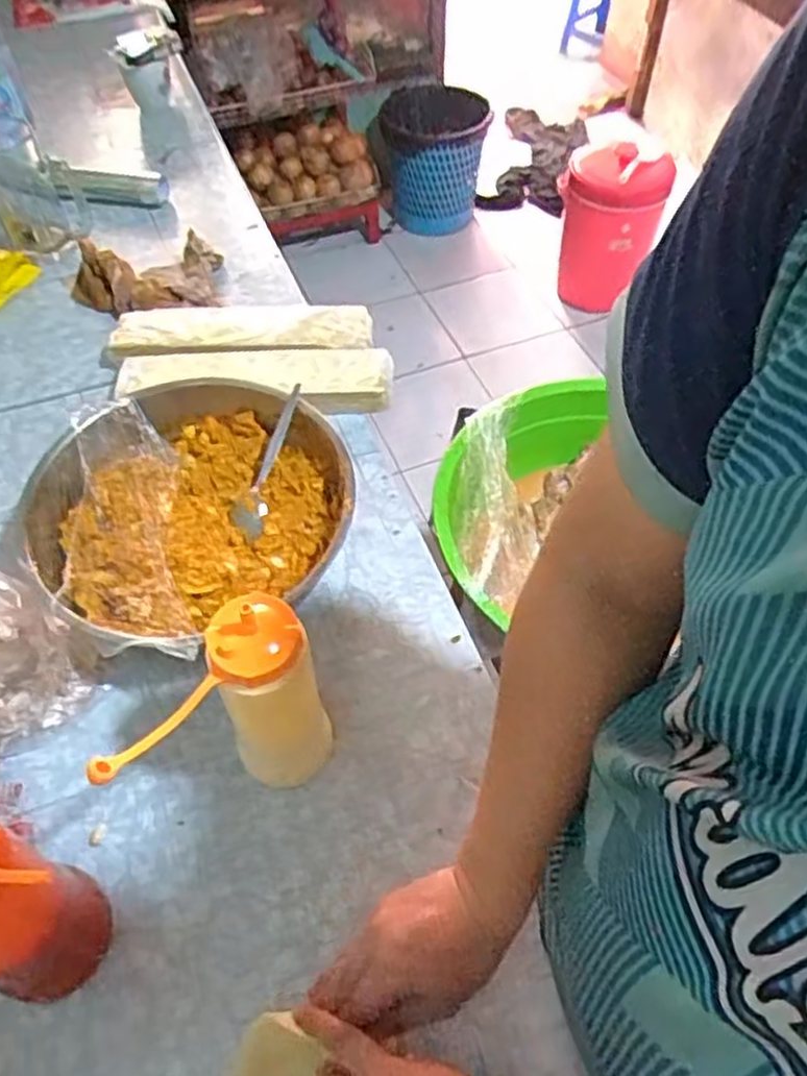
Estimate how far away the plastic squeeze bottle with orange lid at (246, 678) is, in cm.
55.9
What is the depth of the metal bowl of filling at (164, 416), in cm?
73.1
